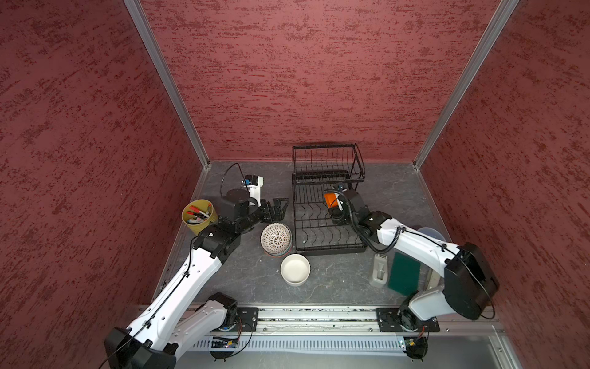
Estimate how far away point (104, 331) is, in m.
0.633
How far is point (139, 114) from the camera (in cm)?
77.2
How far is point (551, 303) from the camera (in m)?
0.600
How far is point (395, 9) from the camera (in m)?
0.731
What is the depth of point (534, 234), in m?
0.645
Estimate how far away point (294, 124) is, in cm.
108.1
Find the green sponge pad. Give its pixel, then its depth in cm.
(404, 275), 85.2 cm
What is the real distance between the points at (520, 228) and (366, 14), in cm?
84.2
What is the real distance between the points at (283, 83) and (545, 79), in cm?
82.5
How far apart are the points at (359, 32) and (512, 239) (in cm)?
85.3
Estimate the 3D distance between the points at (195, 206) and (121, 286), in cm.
33.0
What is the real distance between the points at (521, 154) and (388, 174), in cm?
55.7
